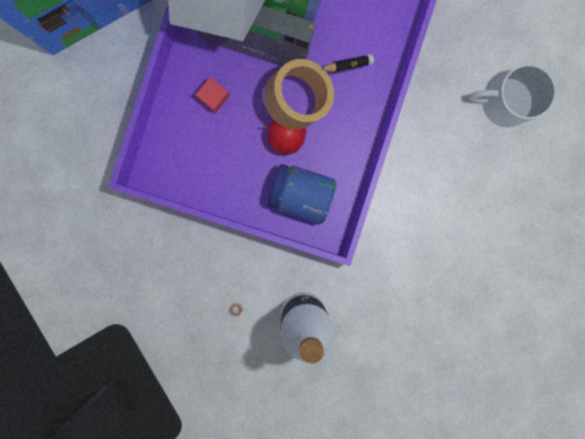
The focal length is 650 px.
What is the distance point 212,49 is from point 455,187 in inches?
18.53

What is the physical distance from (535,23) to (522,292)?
453mm

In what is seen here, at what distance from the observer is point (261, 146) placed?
1096 millimetres

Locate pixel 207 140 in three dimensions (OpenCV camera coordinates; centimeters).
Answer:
(-14.3, -13.2, 109.4)

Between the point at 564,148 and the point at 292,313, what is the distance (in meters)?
0.559

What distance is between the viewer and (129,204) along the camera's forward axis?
3.594ft

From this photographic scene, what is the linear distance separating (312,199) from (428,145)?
235mm

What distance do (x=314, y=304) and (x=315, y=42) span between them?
1.456 ft

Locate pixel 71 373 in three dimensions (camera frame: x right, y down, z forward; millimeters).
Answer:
(-369, 257, 1086)

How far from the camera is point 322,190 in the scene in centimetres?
102.2

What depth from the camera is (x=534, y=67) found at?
1.012 metres

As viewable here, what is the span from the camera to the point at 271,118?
3.595 ft

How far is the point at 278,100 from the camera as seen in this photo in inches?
38.34

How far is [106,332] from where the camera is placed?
1.086 metres

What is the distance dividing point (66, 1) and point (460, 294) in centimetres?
77.3

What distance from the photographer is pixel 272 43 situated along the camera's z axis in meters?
1.028

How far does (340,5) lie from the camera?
43.17 inches

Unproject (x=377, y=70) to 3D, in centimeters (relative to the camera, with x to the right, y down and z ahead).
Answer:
(14.3, -25.1, 109.8)
